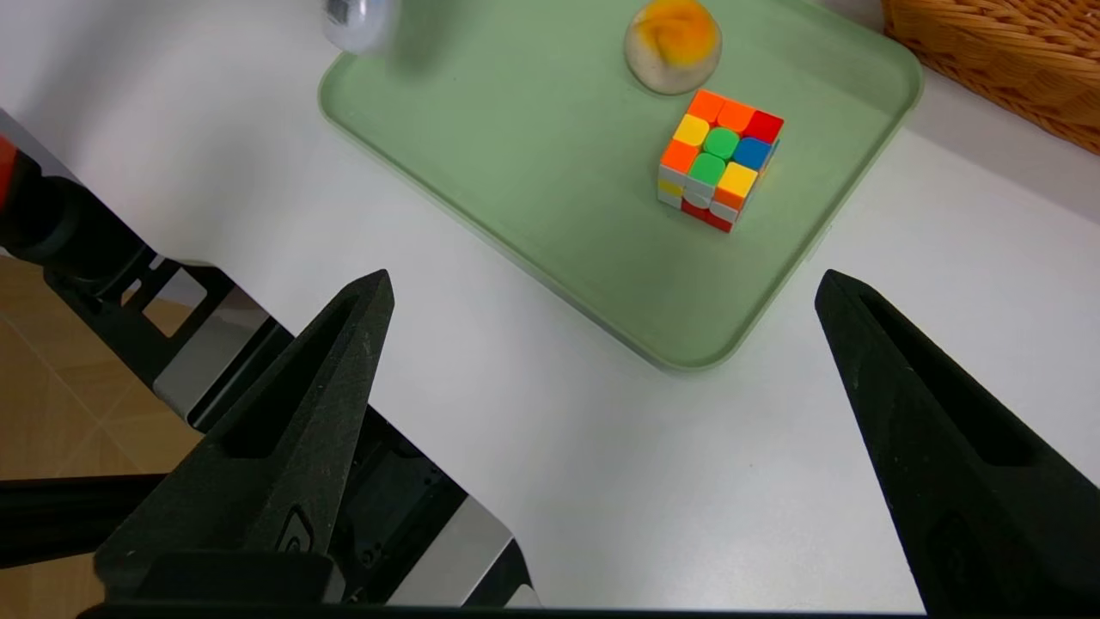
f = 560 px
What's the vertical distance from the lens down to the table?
36.9 centimetres
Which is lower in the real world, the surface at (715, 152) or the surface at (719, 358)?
The surface at (719, 358)
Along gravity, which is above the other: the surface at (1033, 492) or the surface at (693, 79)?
The surface at (1033, 492)
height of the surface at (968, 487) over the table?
28.6 centimetres
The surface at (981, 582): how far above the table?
28.6 centimetres
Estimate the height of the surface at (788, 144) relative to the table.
0.0 centimetres
